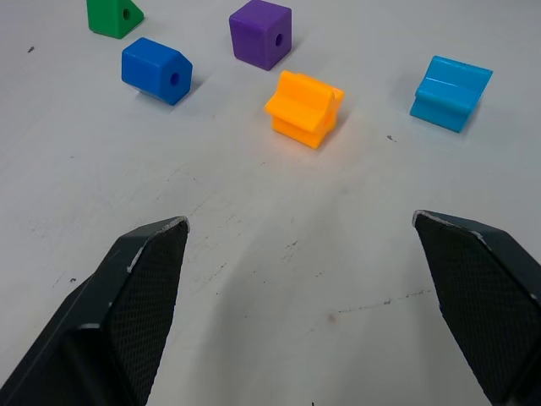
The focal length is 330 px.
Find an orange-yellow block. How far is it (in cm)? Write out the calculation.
Pixel: (303, 107)
Opposite edges: (274, 94), (334, 122)
Size in pixels = sqrt((334 - 274)^2 + (122 - 94)^2) = 66 px
Physical size ≈ 3.5 cm
Depth = focal length * physical size / size in pixels = 330 * 3.5 / 66 = 17.5 cm
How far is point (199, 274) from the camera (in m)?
0.142
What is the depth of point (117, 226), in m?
0.160
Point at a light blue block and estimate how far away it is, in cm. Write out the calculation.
Pixel: (448, 95)
Opposite edges: (423, 78), (476, 105)
Size in pixels = sqrt((476 - 423)^2 + (105 - 78)^2) = 59 px
Physical size ≈ 3.0 cm
Depth = focal length * physical size / size in pixels = 330 * 3.0 / 59 = 16.8 cm
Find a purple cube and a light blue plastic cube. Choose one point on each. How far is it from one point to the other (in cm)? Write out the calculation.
Purple cube: at (259, 25), depth ≈ 19.5 cm
Light blue plastic cube: at (155, 68), depth ≈ 17.9 cm
Difference across the image ≈ 6.5 cm
Depth difference = 19.5 - 17.9 = 1.6 cm
Distance = sqrt(difference across the image^2 + depth difference^2) = sqrt(6.5^2 + 1.6^2) = 6.7 cm
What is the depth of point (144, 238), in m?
0.074
